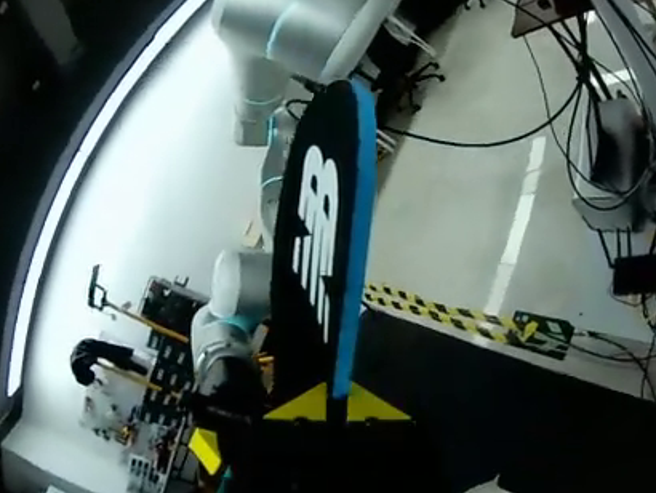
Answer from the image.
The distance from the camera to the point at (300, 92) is 10 feet.
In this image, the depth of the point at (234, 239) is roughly 10 feet.
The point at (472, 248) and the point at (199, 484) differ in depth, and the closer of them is the point at (472, 248).
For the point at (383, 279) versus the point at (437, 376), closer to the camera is the point at (437, 376).
